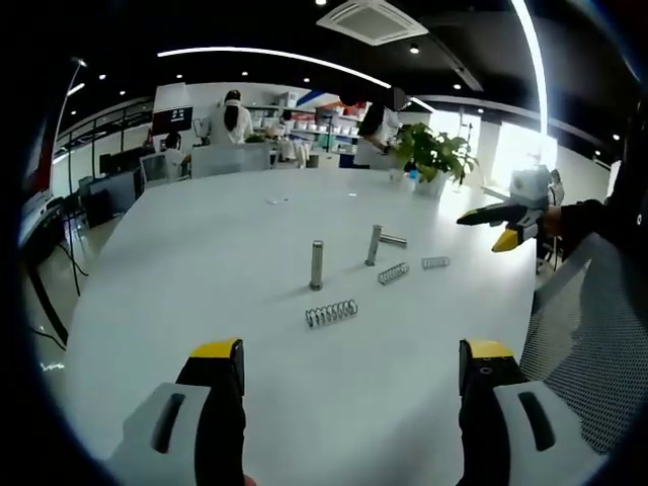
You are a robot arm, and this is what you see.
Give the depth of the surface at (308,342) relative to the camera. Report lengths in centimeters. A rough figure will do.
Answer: 17 centimeters.
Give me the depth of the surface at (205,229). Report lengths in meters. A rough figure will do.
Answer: 0.34 meters.
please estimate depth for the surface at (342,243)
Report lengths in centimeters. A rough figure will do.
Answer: 36 centimeters.
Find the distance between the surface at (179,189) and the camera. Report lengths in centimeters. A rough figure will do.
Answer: 63 centimeters.
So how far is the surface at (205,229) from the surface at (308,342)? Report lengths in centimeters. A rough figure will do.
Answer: 31 centimeters.
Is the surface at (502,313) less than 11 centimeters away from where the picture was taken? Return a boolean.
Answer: False
